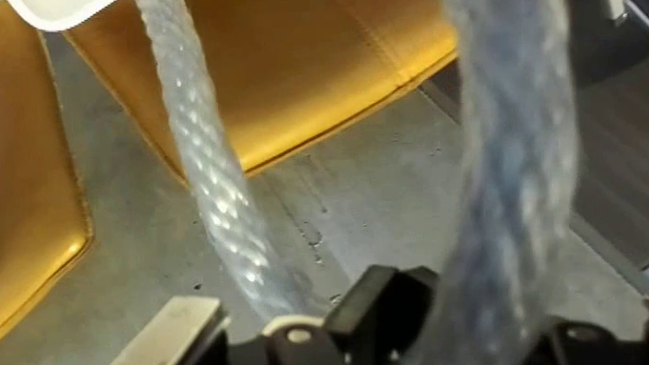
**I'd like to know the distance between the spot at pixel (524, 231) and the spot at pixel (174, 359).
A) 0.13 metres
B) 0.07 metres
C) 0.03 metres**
B

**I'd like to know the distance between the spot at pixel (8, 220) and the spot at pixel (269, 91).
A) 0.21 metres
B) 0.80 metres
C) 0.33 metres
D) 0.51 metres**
A

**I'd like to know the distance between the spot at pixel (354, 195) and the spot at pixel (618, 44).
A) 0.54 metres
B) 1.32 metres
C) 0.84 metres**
C

